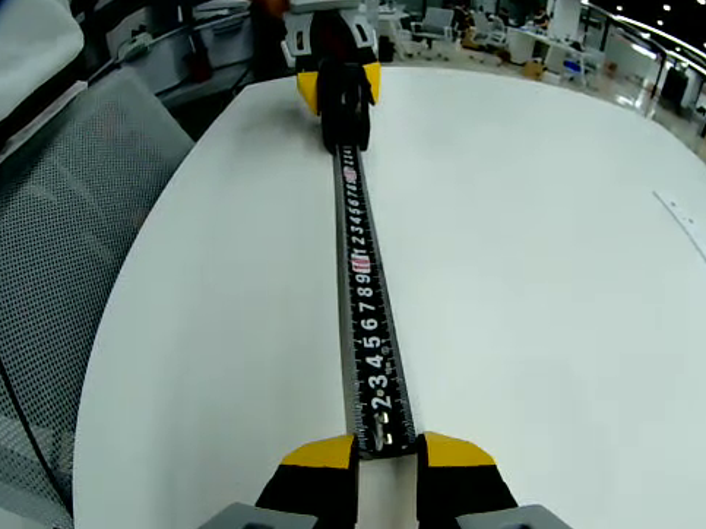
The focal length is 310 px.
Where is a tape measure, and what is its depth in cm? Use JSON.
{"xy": [373, 370], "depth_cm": 14.2}
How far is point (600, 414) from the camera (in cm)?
12.4
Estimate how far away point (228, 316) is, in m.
0.17
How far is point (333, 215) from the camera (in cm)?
22.7
